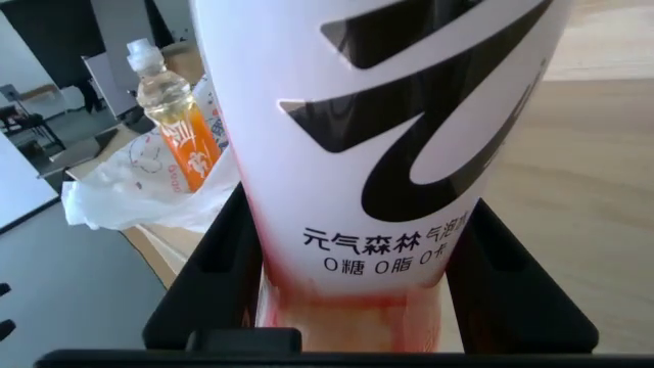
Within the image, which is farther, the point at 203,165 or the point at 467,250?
the point at 203,165

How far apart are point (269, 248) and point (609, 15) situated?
1.774ft

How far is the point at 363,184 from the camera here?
0.201ft

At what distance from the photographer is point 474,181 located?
0.221 feet

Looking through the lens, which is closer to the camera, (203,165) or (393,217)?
(393,217)

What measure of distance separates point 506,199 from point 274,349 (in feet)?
1.07

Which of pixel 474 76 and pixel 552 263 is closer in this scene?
pixel 474 76

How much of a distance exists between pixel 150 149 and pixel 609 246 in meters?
0.58

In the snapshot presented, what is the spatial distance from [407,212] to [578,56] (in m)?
0.54

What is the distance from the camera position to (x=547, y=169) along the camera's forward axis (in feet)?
1.13

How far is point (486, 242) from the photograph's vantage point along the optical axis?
3.53 inches

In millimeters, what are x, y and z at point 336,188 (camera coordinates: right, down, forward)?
(2, 1, 62)

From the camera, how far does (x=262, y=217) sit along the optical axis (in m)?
0.08

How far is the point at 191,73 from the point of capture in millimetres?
905

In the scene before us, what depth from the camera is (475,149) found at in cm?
6.1

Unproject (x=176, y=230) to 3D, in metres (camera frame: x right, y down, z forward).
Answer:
(-0.206, 0.063, 0.454)

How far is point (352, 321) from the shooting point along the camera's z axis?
0.09 meters

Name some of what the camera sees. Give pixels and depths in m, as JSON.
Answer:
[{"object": "bottle", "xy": [378, 153], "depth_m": 0.058}]
